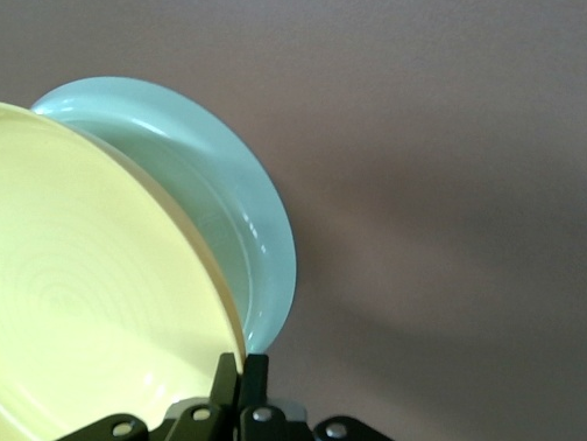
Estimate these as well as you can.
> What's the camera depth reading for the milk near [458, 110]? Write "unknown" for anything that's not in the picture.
unknown
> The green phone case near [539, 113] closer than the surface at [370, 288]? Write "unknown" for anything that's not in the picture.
unknown
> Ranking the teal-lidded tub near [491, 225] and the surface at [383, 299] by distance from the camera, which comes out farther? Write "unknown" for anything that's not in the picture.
unknown
